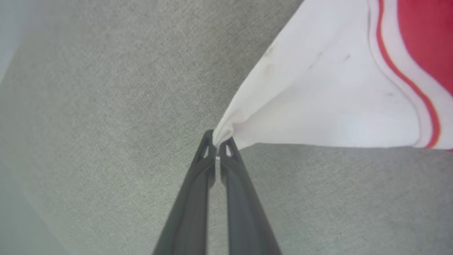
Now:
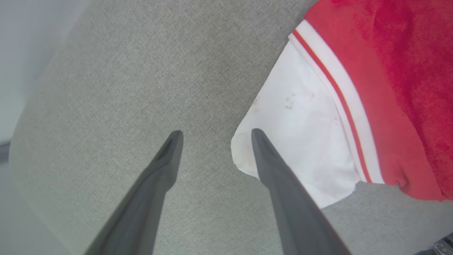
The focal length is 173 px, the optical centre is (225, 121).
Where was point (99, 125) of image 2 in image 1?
[93, 82]
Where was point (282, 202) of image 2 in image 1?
on the gripper
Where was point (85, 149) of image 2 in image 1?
[73, 112]
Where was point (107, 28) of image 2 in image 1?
out of view
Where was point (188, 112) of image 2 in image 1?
[213, 70]
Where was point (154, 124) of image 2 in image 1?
[164, 84]
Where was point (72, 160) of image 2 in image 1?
[57, 124]
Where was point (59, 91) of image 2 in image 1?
[50, 36]
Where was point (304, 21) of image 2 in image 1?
out of view
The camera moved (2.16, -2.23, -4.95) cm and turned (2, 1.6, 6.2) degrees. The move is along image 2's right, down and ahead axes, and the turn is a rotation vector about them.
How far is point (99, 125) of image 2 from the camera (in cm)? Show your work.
Match in image 1: (93, 82)
Lens distortion: small
Without the rotation = (93, 82) rotated by (-2, -1.6, -6.2) degrees = (83, 102)
Disparity in y = 102 − 125 = -23 px
Pixels from centre = 102 − 121 = -19 px
Depth = (focal length × move down − pixels from centre × move ahead) / disparity = (173 × (-2.23) − (-19) × (-4.95)) / (-23) = (-385.79 − 94.05) / (-23) = -479.84 / (-23) = 20.9 cm
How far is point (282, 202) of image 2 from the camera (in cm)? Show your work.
Match in image 1: it moves with the camera, so can't triangulate
Estimated depth ≈ 6.6 cm
